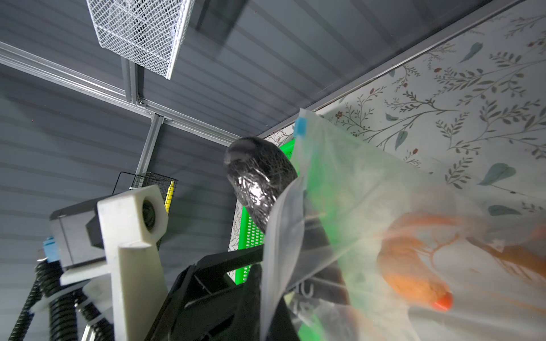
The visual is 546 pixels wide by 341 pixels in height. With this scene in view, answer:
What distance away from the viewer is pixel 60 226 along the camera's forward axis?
0.311 feet

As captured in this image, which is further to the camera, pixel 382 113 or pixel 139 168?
pixel 139 168

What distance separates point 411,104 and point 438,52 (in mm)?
81

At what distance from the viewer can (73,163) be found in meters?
0.596

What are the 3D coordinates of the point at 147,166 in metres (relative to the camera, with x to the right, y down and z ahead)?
(-0.416, 0.001, 0.689)

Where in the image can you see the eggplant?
[260,177]

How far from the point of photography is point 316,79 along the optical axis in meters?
0.480

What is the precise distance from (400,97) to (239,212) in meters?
0.610

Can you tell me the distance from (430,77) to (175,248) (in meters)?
0.833

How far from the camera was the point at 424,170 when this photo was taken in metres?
0.280

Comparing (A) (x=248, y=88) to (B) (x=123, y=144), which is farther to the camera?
(B) (x=123, y=144)

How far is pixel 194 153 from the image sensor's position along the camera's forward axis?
2.635ft

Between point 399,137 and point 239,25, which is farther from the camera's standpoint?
point 239,25

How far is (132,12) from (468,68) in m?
0.463

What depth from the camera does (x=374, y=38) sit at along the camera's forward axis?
360mm

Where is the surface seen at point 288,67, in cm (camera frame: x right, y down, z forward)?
(6.1, -22.2, 45.9)

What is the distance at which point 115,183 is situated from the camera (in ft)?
2.106

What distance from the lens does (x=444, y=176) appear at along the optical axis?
0.259 m
